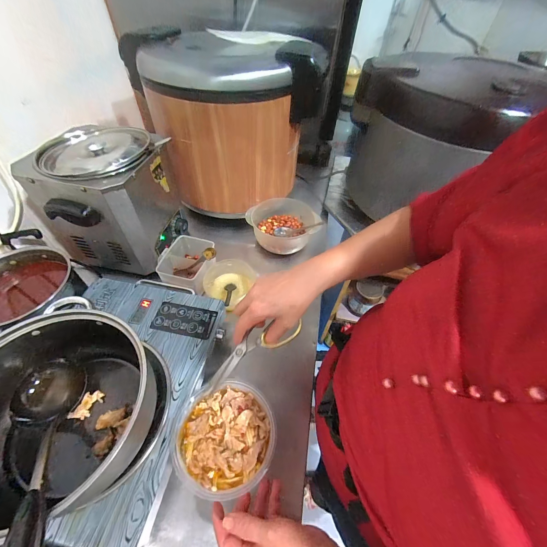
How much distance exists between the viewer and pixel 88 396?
1.283 feet

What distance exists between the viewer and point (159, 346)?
0.453 metres

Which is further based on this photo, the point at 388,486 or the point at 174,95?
the point at 174,95

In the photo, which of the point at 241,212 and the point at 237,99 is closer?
the point at 237,99

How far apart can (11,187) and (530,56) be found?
7.154 ft

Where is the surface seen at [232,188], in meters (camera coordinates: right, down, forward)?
(-0.108, -0.224, 0.685)

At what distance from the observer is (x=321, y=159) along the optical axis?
1.049 meters

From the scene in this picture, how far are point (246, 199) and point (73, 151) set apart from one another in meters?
0.382

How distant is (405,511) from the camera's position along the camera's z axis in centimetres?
20.9

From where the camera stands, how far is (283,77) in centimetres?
51.6

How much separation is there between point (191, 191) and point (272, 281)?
46.5 centimetres

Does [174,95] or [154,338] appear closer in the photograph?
[154,338]

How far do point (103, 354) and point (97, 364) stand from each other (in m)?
0.017

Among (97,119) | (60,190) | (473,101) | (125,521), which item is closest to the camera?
(125,521)

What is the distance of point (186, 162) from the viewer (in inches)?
24.83

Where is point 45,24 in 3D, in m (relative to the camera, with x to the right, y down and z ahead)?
(-0.562, -0.614, 0.640)

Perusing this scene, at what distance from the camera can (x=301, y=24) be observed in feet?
3.842

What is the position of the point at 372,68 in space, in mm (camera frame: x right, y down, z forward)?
(225, -467, 591)

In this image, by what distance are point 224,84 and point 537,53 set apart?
1.790 metres

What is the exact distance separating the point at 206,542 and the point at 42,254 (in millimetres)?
593

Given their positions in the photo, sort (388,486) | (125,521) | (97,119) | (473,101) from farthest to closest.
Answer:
(97,119), (473,101), (125,521), (388,486)

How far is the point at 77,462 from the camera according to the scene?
1.146 feet

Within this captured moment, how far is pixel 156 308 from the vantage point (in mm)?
501
